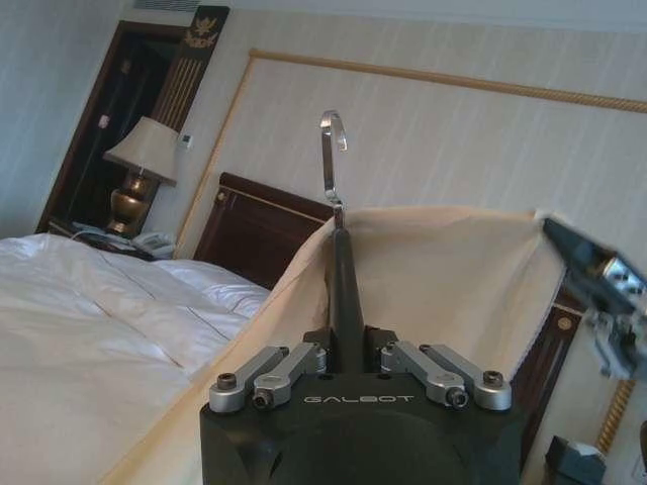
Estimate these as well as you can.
Which one's nearer, the surface at (246, 136) or the surface at (554, 72)? the surface at (554, 72)
So how far away from us is the surface at (599, 184) in this picture? roughly 1.59 m
how far the surface at (530, 66) from the surface at (154, 127) roughly 2.03 m
